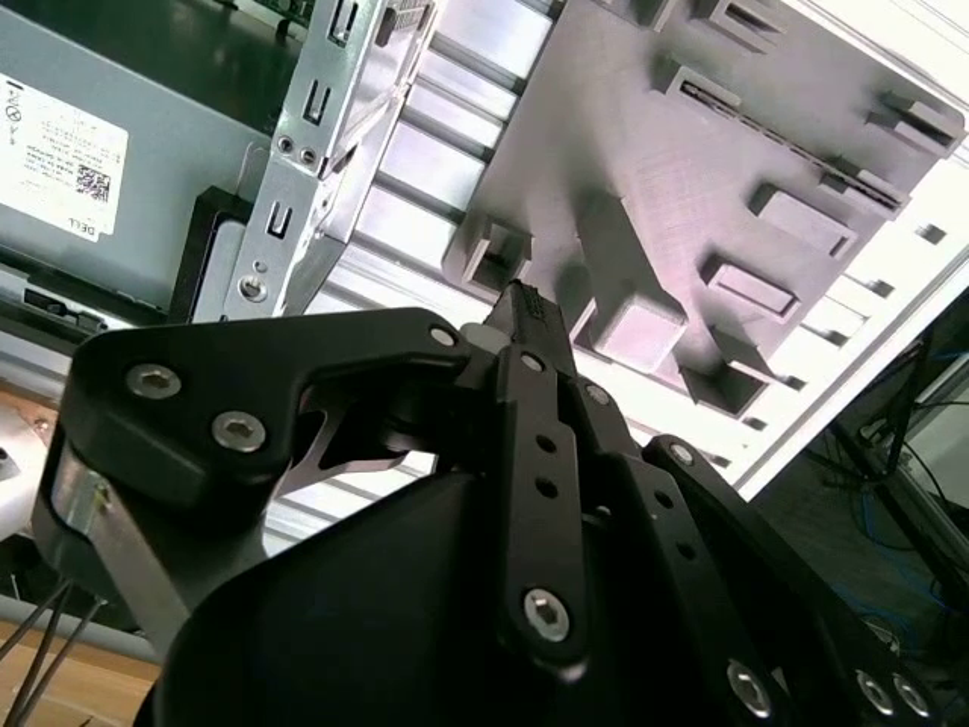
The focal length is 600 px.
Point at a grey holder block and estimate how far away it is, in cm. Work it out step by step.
Location: (792, 215)
Edge pixels: (756, 196), (848, 246)
Size in pixels = sqrt((848 - 756)**2 + (246 - 196)**2) = 105 px
Actual size ~ 6.1 cm
Depth = focal length * actual size / size in pixels = 600 * 6.1 / 105 = 34.9 cm
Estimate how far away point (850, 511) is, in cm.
154.6
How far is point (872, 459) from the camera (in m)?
1.16
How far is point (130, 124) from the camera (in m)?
0.18
